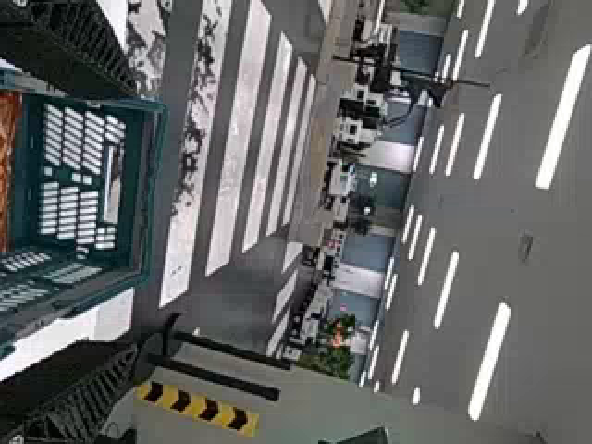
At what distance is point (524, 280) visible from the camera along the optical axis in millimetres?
3701

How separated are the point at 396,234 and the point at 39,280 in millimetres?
14172

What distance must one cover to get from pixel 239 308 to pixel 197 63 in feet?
9.902

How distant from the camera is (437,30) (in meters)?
12.830

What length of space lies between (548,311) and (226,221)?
8.883 feet

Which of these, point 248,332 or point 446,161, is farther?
point 446,161

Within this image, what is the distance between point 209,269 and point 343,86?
168.00 inches

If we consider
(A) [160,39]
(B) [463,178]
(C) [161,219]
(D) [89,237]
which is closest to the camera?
(D) [89,237]

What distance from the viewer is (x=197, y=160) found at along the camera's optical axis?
2648mm

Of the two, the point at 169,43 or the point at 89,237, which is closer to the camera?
the point at 89,237

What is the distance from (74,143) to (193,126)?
214.4cm

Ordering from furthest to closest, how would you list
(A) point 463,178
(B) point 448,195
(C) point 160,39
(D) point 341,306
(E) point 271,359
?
(D) point 341,306, (B) point 448,195, (A) point 463,178, (E) point 271,359, (C) point 160,39

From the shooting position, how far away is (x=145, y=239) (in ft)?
1.488

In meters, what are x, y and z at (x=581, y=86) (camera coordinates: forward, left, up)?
(3.435, -2.442, 1.165)

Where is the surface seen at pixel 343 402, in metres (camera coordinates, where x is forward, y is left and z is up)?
(2.834, -0.332, -1.275)

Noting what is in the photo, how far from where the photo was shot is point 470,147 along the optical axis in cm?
687.9

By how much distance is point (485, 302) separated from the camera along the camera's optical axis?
4.555m

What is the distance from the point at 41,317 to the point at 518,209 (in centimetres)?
463.5

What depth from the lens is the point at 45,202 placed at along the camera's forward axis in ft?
1.546

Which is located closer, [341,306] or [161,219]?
[161,219]

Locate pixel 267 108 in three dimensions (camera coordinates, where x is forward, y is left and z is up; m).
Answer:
(3.940, 0.283, 1.122)

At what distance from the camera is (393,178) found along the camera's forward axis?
46.211 ft

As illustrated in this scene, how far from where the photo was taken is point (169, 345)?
9.246 feet
